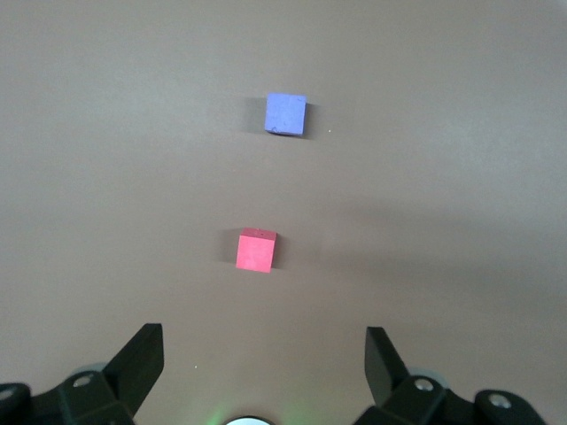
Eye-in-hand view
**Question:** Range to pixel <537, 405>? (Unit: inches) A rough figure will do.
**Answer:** Somewhere near 27 in.

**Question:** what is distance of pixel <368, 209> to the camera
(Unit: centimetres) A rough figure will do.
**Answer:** Looks like 63 cm.

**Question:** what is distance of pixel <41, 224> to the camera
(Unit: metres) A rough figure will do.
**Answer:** 0.64 m.

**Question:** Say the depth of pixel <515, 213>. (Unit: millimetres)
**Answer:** Depth: 626 mm.

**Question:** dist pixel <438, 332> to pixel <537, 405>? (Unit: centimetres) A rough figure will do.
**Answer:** My estimate is 26 cm.

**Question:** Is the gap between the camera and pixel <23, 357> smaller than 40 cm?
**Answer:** No

